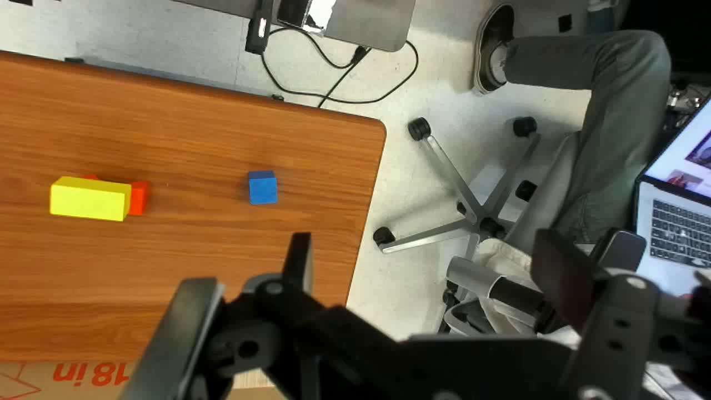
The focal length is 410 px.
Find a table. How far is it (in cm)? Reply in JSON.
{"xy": [194, 250], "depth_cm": 47.9}
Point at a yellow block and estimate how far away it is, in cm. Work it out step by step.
Location: (89, 200)
Endpoints: (88, 218), (91, 179)
Apparent span = √((91 - 88)² + (218 - 179)²) = 39 px
Actual span ≈ 3.6 cm
Depth = focal length · actual span / apparent span = 410 · 3.6 / 39 = 37.8 cm
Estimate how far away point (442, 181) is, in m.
1.33
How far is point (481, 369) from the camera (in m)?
0.09
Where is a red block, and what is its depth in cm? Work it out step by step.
Location: (139, 198)
Endpoints: (137, 215), (139, 181)
Apparent span = √((139 - 137)² + (215 - 181)²) = 34 px
Actual span ≈ 3.5 cm
Depth = focal length · actual span / apparent span = 410 · 3.5 / 34 = 42.2 cm
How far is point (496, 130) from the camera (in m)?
1.32
